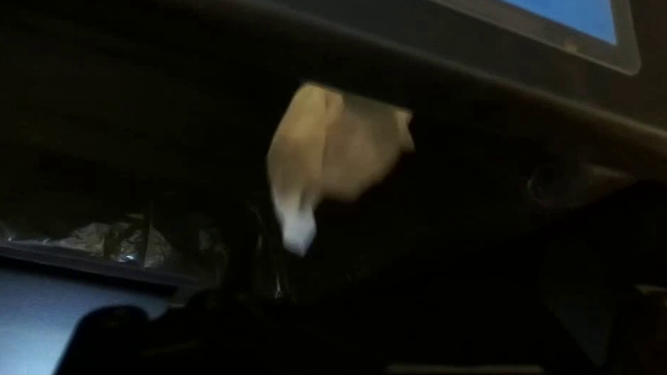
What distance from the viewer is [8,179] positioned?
1.392ft

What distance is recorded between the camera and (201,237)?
47.6cm

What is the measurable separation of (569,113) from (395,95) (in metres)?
0.041

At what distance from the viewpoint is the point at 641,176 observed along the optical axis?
0.147 metres

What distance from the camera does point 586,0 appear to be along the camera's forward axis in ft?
0.440

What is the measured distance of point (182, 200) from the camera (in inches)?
18.77

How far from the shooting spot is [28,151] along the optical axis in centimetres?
43.5

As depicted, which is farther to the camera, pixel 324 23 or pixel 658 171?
pixel 658 171

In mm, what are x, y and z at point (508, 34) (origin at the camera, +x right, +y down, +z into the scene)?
(39, -35, 120)

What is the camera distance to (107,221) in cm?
44.9

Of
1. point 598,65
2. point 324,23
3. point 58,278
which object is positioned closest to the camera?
point 324,23

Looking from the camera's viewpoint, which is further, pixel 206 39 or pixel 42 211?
pixel 42 211

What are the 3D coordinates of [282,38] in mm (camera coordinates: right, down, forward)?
(-10, -30, 104)

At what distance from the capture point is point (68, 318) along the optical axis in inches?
19.11

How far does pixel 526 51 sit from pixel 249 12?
64 mm

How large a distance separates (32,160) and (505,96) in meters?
0.433

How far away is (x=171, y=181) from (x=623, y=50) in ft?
1.342

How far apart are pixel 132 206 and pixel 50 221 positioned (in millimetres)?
67

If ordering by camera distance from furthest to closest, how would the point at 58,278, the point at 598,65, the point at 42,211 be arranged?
the point at 58,278 → the point at 42,211 → the point at 598,65

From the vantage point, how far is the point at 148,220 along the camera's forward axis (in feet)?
1.516

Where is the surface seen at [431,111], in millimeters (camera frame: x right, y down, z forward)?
(23, -18, 124)

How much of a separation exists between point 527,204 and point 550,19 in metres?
0.122

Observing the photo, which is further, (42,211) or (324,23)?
(42,211)
